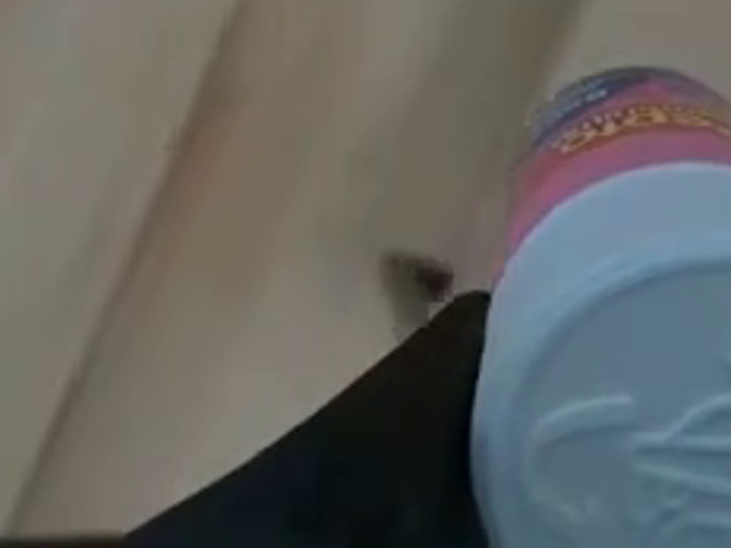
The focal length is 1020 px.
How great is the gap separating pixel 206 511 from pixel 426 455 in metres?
0.016

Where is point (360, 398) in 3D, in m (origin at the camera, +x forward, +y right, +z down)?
(0.082, 0.000, 0.009)

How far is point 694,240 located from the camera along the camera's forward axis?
0.075 meters

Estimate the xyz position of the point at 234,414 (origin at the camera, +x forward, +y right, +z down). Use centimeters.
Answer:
(37.3, -4.2, 4.7)

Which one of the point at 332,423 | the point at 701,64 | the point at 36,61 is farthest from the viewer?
the point at 36,61

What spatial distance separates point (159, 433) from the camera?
373 millimetres

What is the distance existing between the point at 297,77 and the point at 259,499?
0.304 m

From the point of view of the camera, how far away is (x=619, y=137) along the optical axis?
0.333 ft

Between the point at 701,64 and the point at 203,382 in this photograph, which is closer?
the point at 701,64

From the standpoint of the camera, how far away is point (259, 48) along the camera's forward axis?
1.173ft

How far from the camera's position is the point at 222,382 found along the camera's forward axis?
0.372m

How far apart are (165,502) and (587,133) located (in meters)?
0.297

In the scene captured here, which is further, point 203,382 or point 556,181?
point 203,382

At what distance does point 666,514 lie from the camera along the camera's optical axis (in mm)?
81

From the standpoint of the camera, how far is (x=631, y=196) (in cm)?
8.5

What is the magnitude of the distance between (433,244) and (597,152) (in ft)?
0.882

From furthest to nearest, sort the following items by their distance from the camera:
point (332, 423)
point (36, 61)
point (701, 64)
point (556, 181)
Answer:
1. point (36, 61)
2. point (701, 64)
3. point (556, 181)
4. point (332, 423)

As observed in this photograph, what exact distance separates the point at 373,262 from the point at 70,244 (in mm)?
98

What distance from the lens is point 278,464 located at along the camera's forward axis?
0.238 ft

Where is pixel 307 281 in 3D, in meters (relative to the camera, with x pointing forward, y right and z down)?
(0.368, -0.018, 0.002)

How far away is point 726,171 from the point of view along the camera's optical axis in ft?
0.287

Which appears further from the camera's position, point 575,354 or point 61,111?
point 61,111
